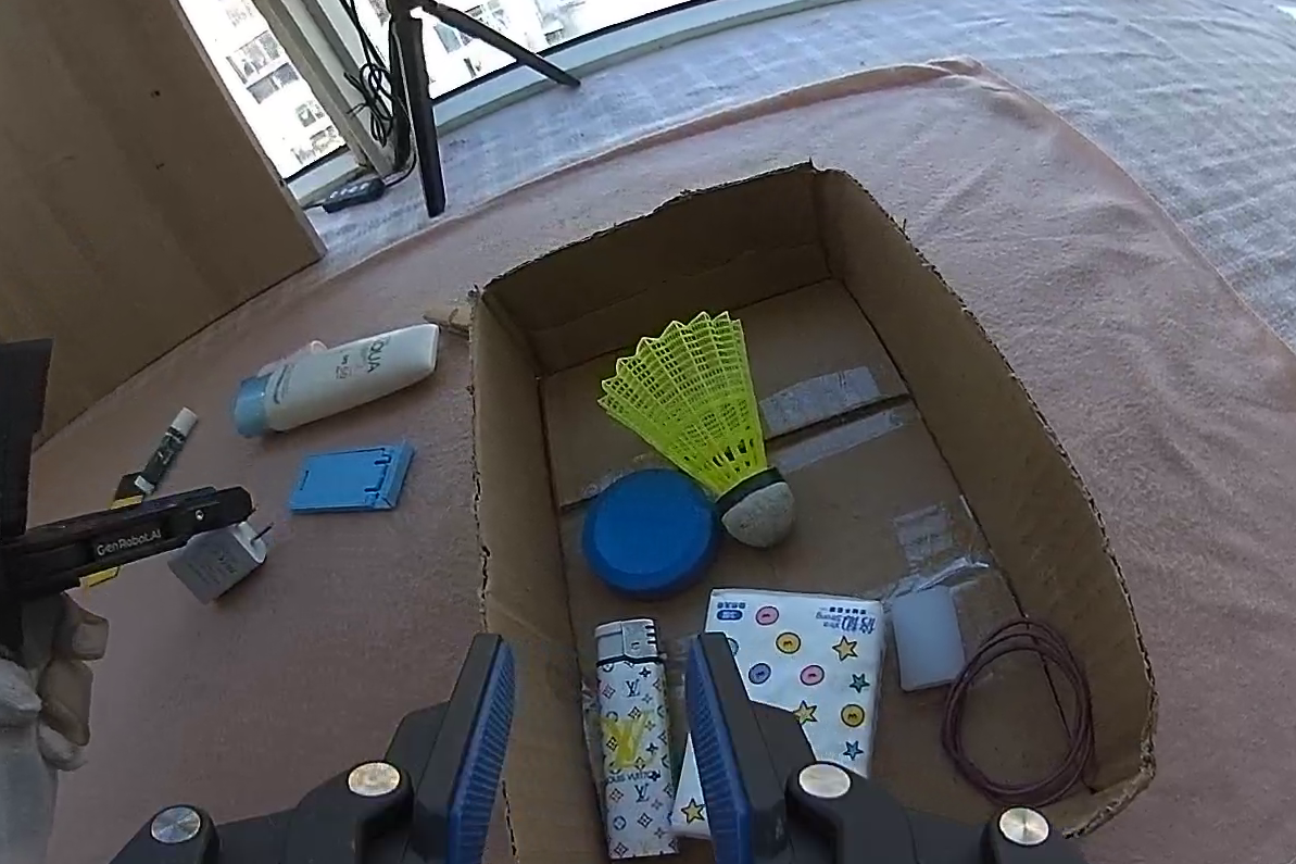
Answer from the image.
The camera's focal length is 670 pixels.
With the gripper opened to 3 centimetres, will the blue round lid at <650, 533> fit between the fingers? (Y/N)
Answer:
N
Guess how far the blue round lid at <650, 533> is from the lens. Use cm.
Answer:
24.5
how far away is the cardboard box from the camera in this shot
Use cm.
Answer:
23.7
